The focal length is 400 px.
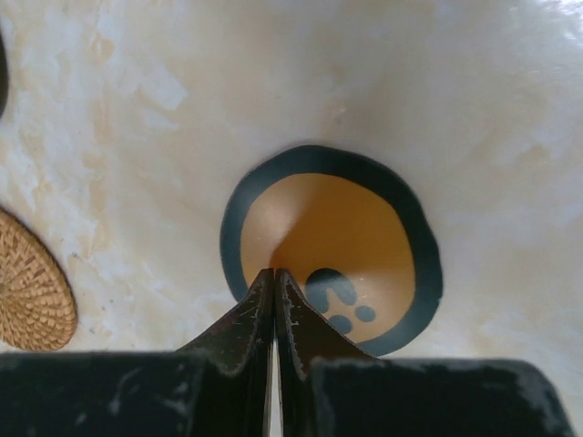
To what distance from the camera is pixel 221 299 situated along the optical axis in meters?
0.171

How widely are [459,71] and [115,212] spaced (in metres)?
0.140

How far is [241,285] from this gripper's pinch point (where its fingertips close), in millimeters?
21

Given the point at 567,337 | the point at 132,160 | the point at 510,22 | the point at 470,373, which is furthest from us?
the point at 132,160

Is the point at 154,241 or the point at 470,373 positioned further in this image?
the point at 154,241

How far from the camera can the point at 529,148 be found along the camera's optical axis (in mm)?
107

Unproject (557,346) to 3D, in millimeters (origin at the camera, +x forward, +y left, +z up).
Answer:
(131, -89, -43)

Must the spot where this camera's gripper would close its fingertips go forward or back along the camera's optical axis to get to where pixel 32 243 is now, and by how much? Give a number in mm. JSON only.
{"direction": "forward", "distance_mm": 41}

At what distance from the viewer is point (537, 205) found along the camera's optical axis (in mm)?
113

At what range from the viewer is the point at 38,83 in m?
0.148

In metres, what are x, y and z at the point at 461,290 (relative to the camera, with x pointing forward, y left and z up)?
(0.133, -0.057, -0.024)

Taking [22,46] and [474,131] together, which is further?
[22,46]

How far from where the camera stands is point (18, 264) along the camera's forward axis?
200 millimetres

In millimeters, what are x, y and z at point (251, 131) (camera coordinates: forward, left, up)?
(130, 13, 29)

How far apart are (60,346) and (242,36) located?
0.207 metres

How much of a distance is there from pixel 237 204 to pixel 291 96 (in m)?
0.045

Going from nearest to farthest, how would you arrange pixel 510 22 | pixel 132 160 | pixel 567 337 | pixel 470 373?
pixel 470 373
pixel 510 22
pixel 567 337
pixel 132 160

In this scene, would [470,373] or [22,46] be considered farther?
[22,46]

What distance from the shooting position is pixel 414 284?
13.8 cm

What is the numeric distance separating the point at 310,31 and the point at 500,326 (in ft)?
0.373

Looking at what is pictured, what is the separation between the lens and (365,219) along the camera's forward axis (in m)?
0.132

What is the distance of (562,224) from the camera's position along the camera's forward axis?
0.113 meters

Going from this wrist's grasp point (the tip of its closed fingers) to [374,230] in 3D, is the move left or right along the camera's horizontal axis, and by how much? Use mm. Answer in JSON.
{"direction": "right", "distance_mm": 34}

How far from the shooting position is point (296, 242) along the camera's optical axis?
0.473 ft

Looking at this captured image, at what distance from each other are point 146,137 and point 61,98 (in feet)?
0.124

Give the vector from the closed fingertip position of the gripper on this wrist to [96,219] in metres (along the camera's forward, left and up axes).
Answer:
(0.024, 0.081, 0.021)

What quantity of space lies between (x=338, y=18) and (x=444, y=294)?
0.094m
